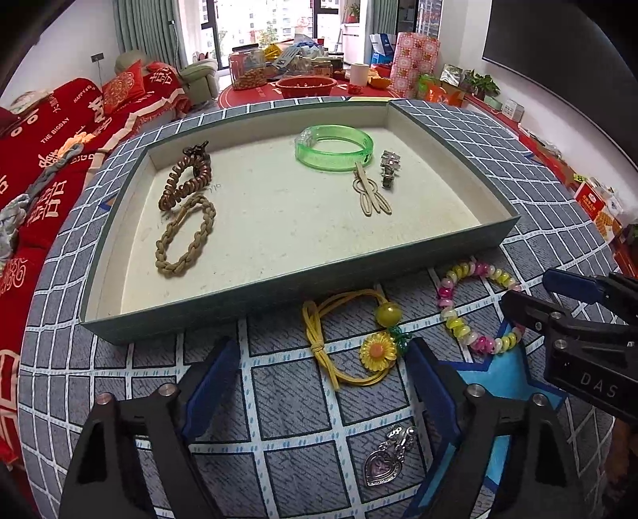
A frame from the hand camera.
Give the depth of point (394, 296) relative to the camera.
5.3 inches
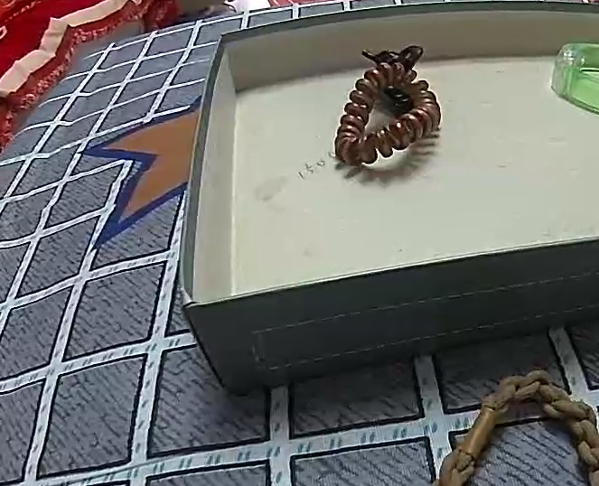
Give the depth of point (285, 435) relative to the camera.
5.3 inches
